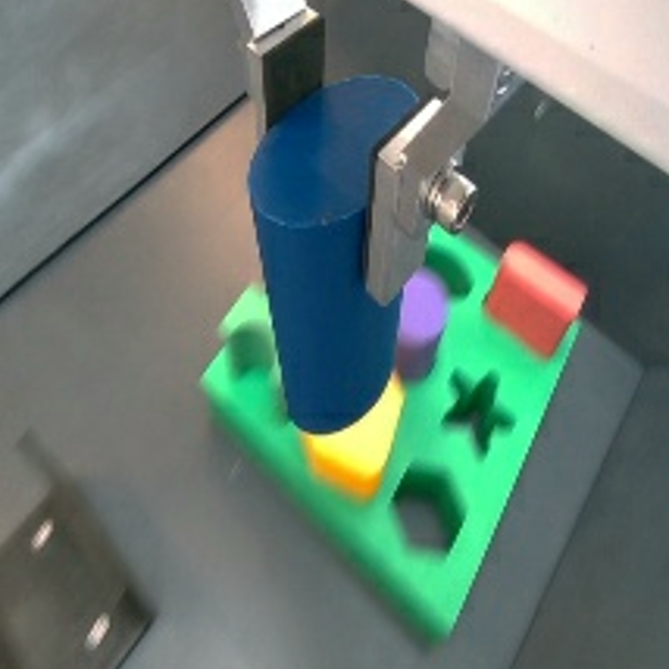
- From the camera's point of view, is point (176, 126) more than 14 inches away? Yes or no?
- Yes
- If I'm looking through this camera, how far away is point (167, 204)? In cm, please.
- 52.8 centimetres
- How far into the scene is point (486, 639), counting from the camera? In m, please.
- 0.372 metres
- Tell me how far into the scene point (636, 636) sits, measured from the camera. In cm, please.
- 32.6 centimetres
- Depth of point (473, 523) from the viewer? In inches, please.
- 14.0 inches
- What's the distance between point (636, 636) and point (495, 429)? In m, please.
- 0.129 metres
